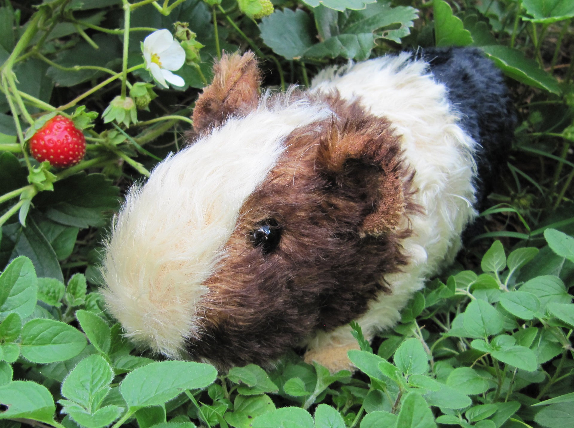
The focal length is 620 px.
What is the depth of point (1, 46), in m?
0.29
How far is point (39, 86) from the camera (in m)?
0.30
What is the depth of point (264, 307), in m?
0.20
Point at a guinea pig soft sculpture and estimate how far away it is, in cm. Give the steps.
Position in the image: (306, 206)
Edge pixels: (117, 318), (504, 88)
Span in the image = √((504 − 117)² + (318 − 88)²) = 450 px
Physical span ≈ 15.6 cm
Depth = focal length × physical span ÷ span in the image = 620 × 15.6 ÷ 450 = 21.5 cm
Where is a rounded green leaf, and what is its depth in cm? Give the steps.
Position in the image: (165, 381)
Edge pixels: (121, 392), (215, 370)
Span in the image = √((215 − 121)² + (392 − 370)²) = 97 px
Physical span ≈ 2.8 cm
Depth = focal length × physical span ÷ span in the image = 620 × 2.8 ÷ 97 = 17.9 cm
